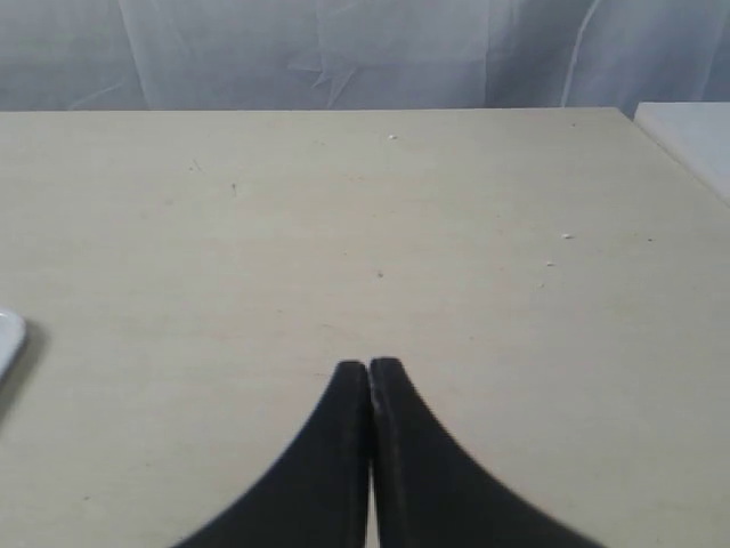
What distance is the point at column 289, row 482 from the camera at in centimeters?
That's 7.4 cm.
Figure out the depth difference between the point at column 643, row 188 and the closer point at column 601, row 283
Answer in centimeters.
Just about 11.7 cm.
The point at column 590, row 502 — depth in centimeters?
I'd estimate 28.6 cm.
Along the viewing direction, how far away is the point at column 159, row 38 in centimeters?
74.6 cm from the camera.
